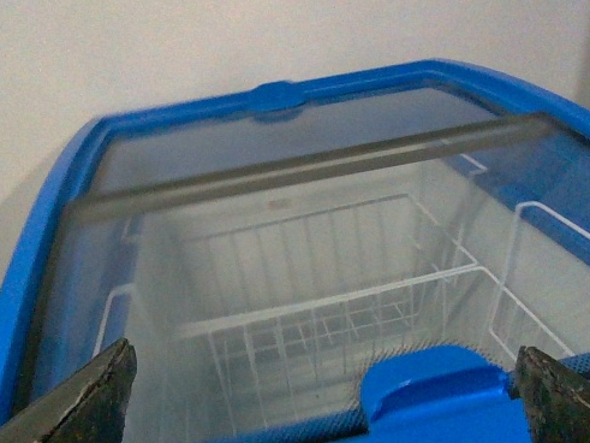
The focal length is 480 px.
forward gap from the jaw tips along the gripper's pointing direction to the blue handle located at <431, 384> - 10.6 cm
EE-frame vertical error the blue handle located at <431, 384> - Down: 11.2 cm
the blue handle located at <431, 384> left/right of gripper - Right
